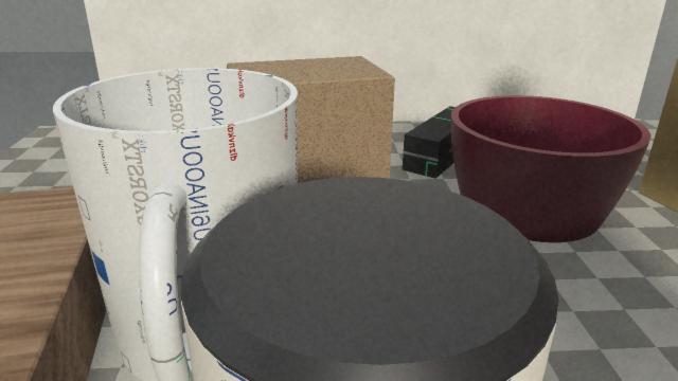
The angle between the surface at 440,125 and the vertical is 90°.
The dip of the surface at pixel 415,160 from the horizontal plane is 90°.
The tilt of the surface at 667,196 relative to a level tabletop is 90°.
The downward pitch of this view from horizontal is 26°.
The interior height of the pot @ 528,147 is 0.06 meters.
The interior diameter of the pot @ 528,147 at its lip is 0.11 meters.
